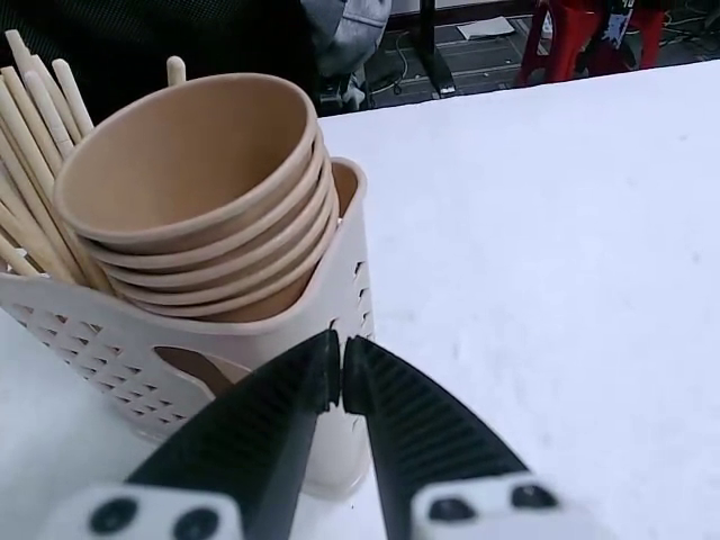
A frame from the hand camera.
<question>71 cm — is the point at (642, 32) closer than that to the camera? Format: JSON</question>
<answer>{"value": false}</answer>
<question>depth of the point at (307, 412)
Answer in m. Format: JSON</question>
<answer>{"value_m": 0.111}</answer>
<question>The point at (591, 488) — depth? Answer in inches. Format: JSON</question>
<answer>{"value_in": 9.6}</answer>
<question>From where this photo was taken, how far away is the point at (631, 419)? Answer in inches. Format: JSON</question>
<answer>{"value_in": 10.4}</answer>
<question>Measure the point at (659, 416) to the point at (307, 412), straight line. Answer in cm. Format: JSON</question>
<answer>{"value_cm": 22.8}</answer>
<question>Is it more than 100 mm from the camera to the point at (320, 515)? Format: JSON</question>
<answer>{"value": true}</answer>
